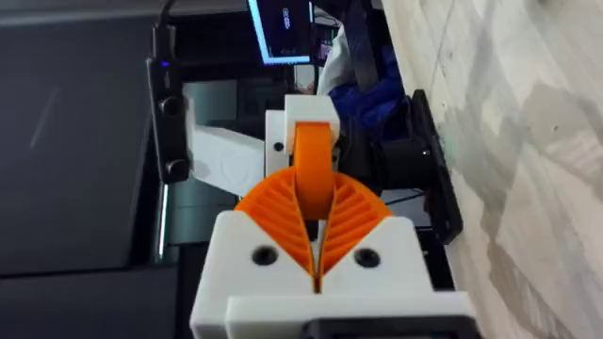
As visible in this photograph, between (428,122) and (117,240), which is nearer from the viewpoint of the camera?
(428,122)

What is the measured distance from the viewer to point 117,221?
2373 millimetres

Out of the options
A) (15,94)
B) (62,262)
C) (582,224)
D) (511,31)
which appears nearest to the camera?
(582,224)

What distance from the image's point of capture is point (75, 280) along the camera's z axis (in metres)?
2.10

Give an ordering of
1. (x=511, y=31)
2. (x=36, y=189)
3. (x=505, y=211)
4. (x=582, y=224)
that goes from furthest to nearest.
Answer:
(x=36, y=189), (x=505, y=211), (x=511, y=31), (x=582, y=224)

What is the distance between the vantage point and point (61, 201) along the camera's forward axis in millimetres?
2429

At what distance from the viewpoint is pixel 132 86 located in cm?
295.9

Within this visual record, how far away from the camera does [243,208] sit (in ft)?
0.43

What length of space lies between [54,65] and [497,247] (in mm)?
3771

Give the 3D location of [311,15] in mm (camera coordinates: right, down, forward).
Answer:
(32, -799, 1842)

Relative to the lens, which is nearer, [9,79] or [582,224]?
[582,224]

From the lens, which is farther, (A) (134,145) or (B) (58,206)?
(A) (134,145)

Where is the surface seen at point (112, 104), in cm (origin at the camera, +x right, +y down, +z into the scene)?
(-159.7, -49.5, 285.1)

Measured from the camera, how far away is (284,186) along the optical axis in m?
0.15

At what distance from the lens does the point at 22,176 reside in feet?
8.28

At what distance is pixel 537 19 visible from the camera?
23.2 centimetres

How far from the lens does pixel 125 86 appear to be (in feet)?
9.70

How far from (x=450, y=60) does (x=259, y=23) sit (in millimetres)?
1712

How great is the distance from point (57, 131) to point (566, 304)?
129.58 inches

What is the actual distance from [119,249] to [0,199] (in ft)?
3.25

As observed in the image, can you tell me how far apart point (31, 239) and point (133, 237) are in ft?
2.15

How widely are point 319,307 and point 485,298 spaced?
31.5 cm

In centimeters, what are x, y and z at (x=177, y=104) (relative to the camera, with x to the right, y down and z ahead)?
(-11.9, -5.6, 32.0)
